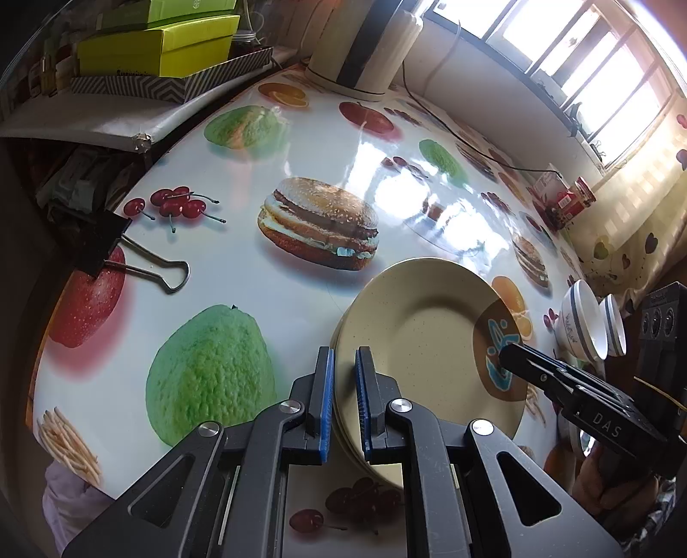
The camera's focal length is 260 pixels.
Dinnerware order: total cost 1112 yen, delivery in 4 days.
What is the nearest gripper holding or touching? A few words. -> The rim of a beige plate
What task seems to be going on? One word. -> Grasping
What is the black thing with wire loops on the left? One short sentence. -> It is a binder clip.
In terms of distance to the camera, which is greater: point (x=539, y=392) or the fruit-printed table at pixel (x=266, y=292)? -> Point (x=539, y=392)
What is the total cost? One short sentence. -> The total cost is 1112 yen.
